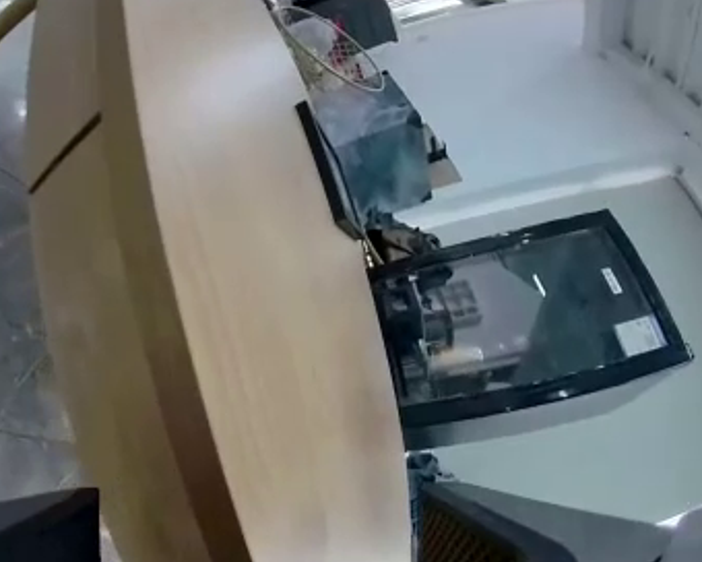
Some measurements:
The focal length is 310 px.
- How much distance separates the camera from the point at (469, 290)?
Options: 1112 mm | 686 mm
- 686 mm
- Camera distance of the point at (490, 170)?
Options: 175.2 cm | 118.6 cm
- 175.2 cm
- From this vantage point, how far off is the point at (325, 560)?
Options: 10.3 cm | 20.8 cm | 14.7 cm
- 10.3 cm
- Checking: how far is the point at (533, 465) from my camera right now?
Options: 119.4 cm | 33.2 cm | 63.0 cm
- 119.4 cm
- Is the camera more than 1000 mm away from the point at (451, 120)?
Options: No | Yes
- Yes
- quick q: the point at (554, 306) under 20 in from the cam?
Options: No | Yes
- No
